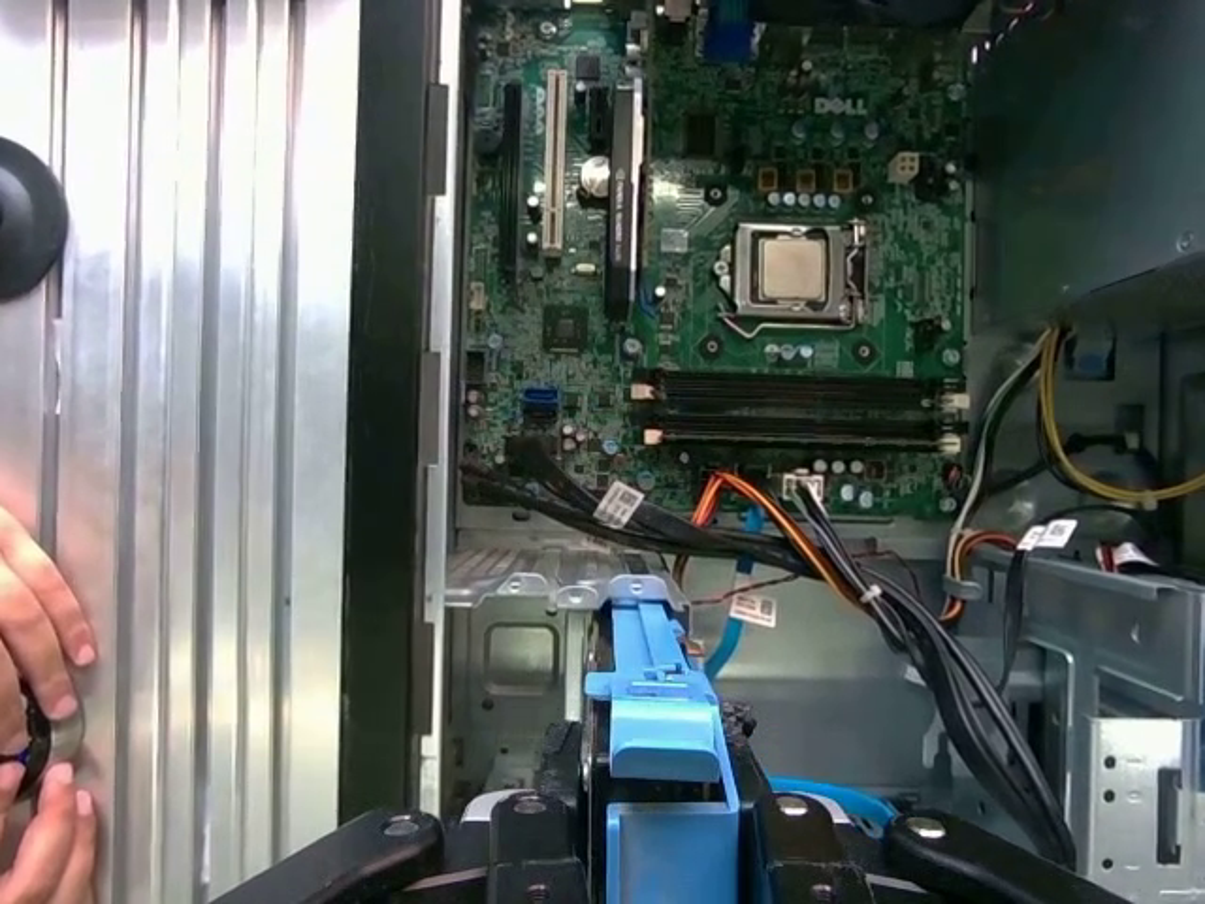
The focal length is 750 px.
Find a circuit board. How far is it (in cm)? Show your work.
Pixel: (814, 149)
Endpoints: (702, 478), (727, 52)
Apparent size = sqrt((727 - 702)**2 + (478 - 52)**2) = 427 px
True size ~ 20.9 cm
Distance = focal length * true size / apparent size = 750 * 20.9 / 427 = 36.7 cm
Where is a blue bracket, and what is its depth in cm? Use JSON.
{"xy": [671, 852], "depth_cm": 11.8}
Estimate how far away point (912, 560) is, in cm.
37.2
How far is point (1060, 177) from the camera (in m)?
0.305
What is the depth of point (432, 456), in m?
0.209
